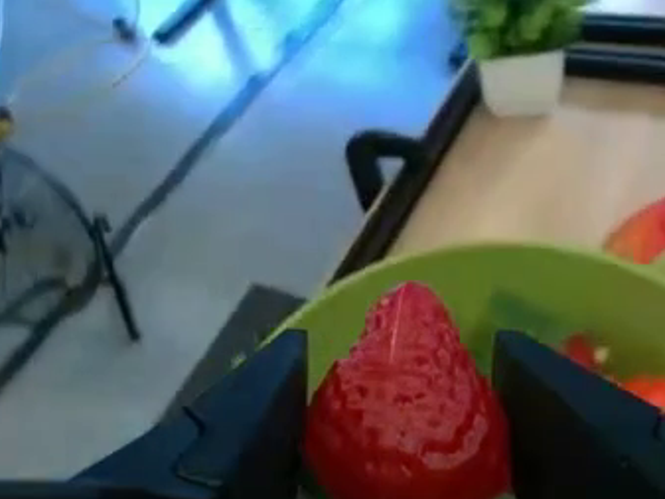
[request] in the picture how much farther away the spot at <64, 158> is than the spot at <405, 142>
1: 1.75 m
2: 3.37 m
3: 6.47 m
4: 12.43 m
[reply] 1
[request] From where this photo was taken, how far away is the spot at <186, 176>?
1: 0.81 m
2: 1.28 m
3: 2.02 m
4: 3.19 m
[reply] 3
[request] Depth estimate for the spot at <413, 87>, please.
1: 2.02 m
2: 1.44 m
3: 2.84 m
4: 1.03 m
[reply] 1
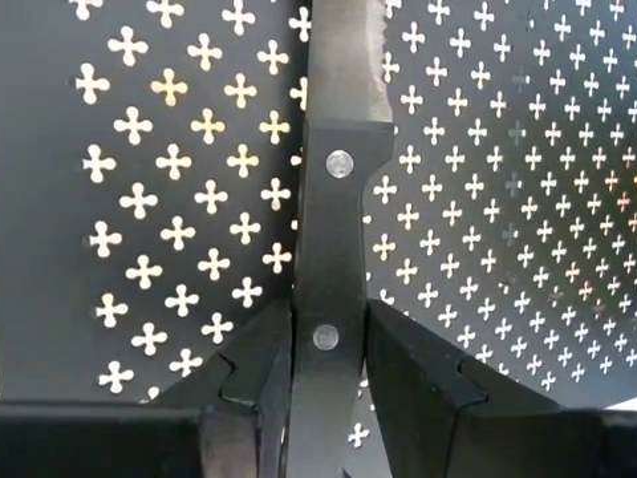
[request] From where this photo was taken, how far away is the spot at <337, 433>?
1: 0.05 m
2: 0.11 m
[reply] 2
[request] Depth estimate for the spot at <600, 193>, please.
1: 0.08 m
2: 0.04 m
3: 0.16 m
[reply] 3
